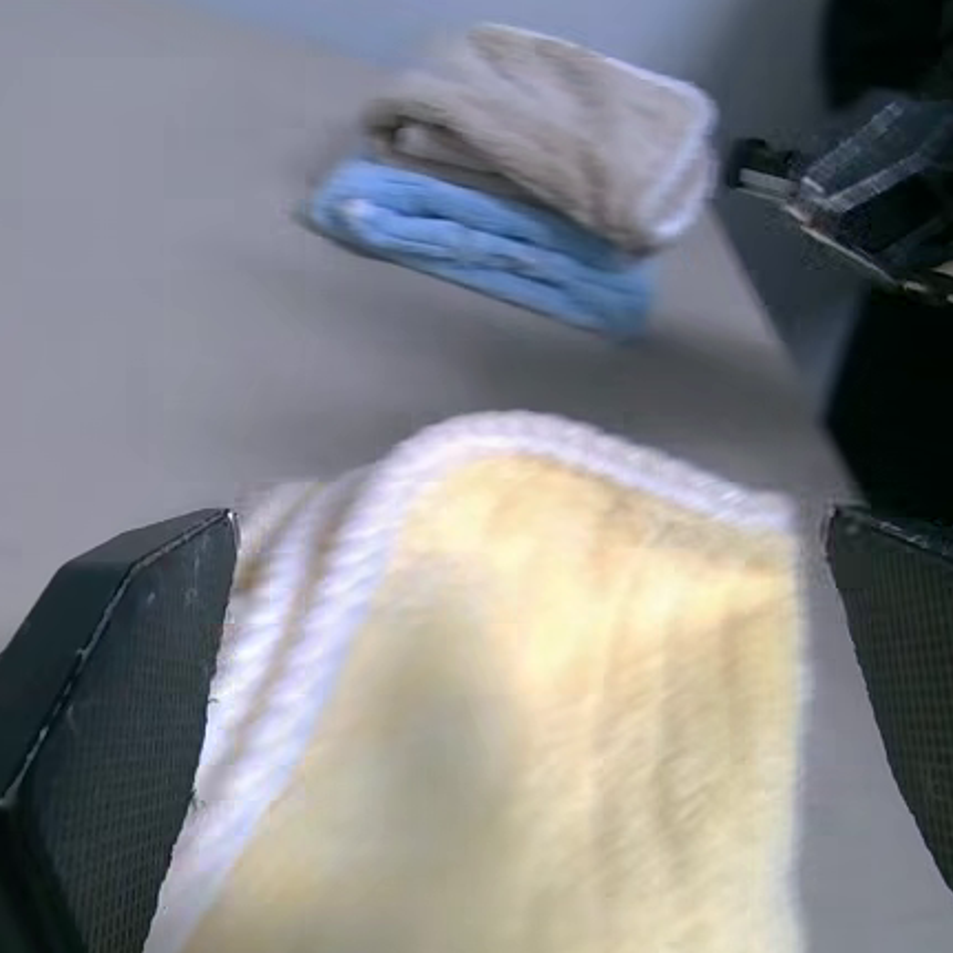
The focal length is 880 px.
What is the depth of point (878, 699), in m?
0.09
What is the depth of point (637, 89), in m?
0.40
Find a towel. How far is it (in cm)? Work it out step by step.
Pixel: (587, 131)
Endpoints: (404, 73), (714, 187)
Size in the image = sqrt((714 - 404)^2 + (187 - 73)^2) = 330 px
Real size: about 15.0 cm
Distance = focal length * real size / size in the image = 880 * 15.0 / 330 = 40.0 cm
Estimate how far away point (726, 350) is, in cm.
42.5
